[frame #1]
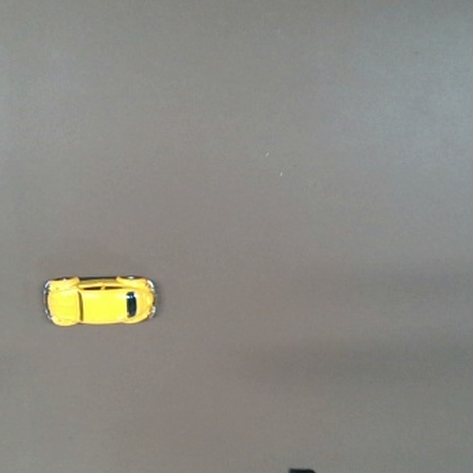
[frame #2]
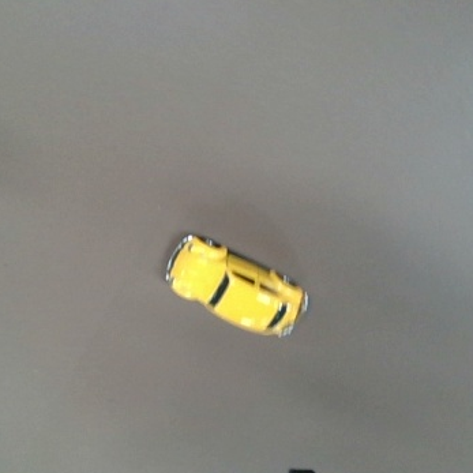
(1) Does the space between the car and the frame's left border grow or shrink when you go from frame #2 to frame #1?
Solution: shrink
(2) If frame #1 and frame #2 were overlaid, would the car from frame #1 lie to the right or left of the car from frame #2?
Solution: left
